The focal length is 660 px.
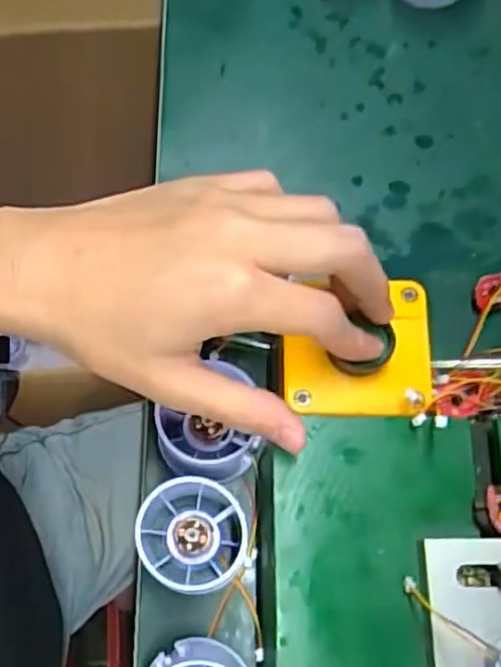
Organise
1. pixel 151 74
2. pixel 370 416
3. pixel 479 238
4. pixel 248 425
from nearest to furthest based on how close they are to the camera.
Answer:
pixel 248 425 → pixel 370 416 → pixel 479 238 → pixel 151 74

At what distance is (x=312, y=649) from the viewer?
265 mm

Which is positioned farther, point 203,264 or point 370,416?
point 370,416

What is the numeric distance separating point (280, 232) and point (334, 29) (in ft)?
0.823

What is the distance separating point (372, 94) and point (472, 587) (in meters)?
0.305

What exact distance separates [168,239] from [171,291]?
2.1 cm

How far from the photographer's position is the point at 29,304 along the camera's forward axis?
258 millimetres

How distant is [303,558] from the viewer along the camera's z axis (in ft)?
0.911

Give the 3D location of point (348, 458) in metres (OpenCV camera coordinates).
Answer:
(0.042, 0.057, 0.296)

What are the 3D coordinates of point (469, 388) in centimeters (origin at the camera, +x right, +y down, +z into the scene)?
(11.0, 3.1, 35.7)

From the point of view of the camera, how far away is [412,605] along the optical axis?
273 millimetres

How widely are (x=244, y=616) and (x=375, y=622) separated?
0.084m

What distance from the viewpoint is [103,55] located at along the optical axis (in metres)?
0.856

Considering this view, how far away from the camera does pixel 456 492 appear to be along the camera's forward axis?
0.289m

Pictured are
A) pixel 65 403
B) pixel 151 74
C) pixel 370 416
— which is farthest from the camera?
pixel 151 74

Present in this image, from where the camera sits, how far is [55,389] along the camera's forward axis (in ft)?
2.068

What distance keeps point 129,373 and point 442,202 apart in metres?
0.242

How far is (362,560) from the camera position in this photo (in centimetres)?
28.0

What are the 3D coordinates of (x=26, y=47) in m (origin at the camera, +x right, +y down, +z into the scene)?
(-0.291, -0.362, 0.853)

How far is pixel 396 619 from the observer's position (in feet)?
0.890

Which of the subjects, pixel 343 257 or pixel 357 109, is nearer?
pixel 343 257

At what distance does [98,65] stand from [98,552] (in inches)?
24.83

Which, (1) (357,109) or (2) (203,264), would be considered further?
(1) (357,109)
